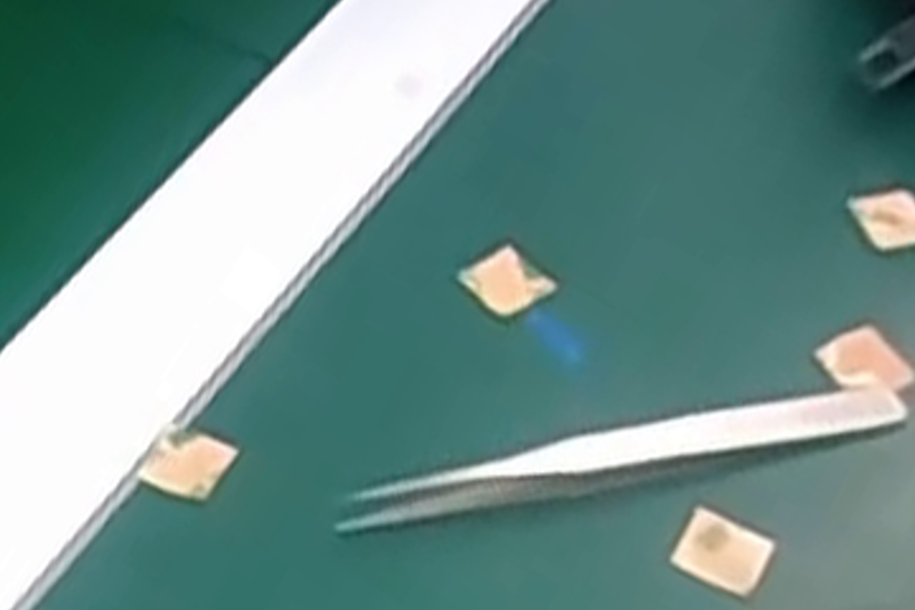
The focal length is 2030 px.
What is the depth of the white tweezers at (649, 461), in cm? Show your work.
Edges: (338, 517), (901, 398)
Actual size across the line of sight ≈ 11.1 cm
Size in pixels = √((901 − 338)² + (517 − 398)²) = 575 px
Depth = focal length × actual size / size in pixels = 2030 × 11.1 / 575 = 39.2 cm
